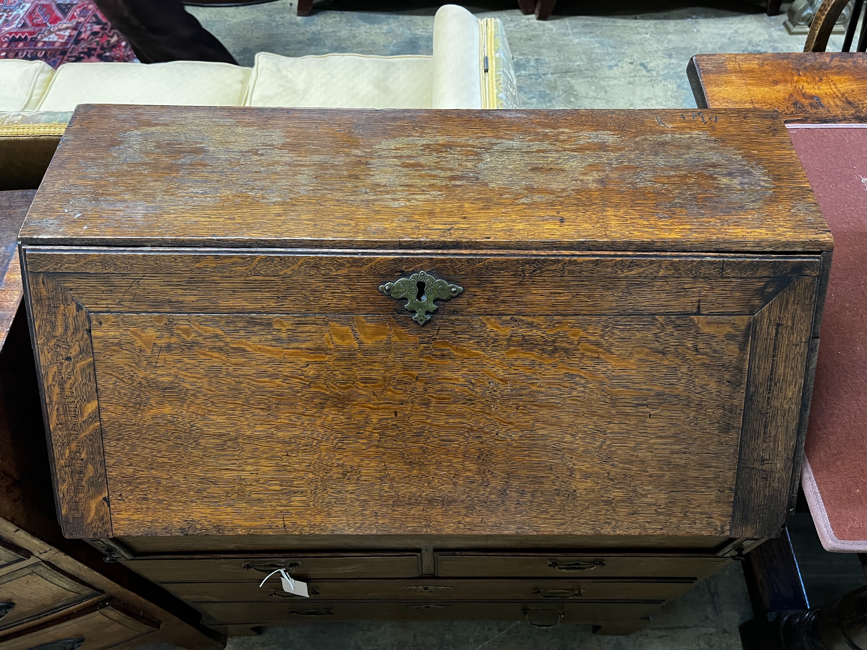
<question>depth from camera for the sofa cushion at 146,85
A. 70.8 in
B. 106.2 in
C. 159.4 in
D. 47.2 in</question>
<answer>B. 106.2 in</answer>
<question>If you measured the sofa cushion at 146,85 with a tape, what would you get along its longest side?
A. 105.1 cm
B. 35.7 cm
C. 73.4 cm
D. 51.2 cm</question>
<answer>D. 51.2 cm</answer>
